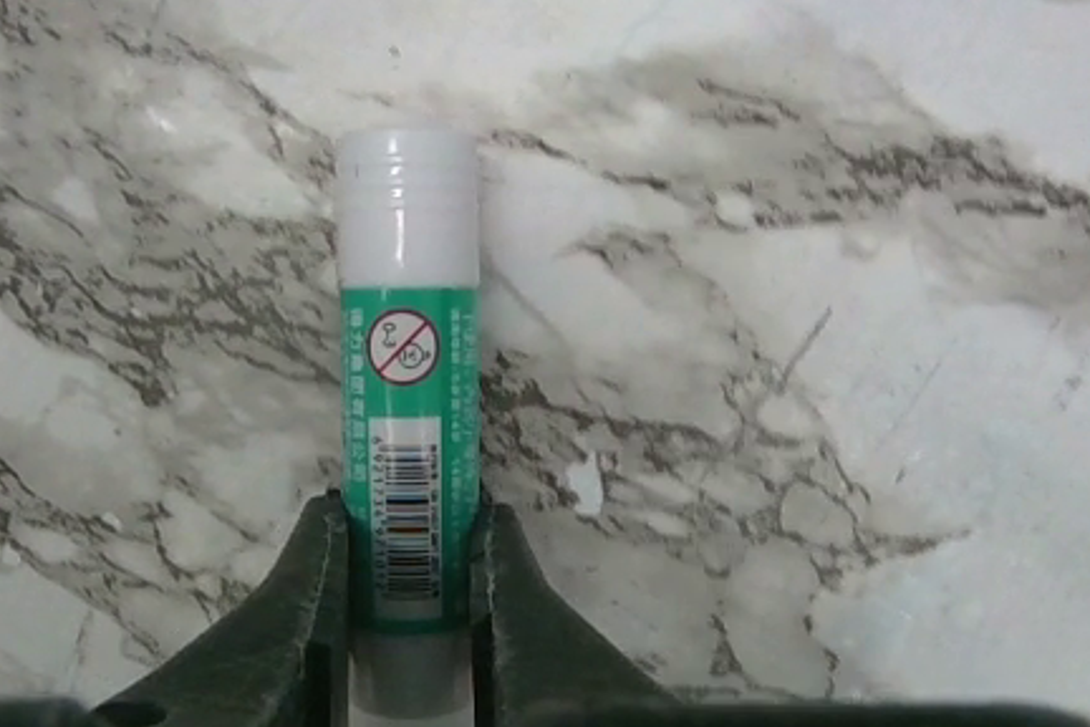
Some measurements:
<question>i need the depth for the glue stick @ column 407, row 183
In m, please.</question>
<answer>0.132 meters</answer>
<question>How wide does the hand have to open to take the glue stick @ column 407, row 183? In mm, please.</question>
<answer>18 millimeters</answer>
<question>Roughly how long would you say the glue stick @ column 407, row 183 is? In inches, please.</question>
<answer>3.2 inches</answer>
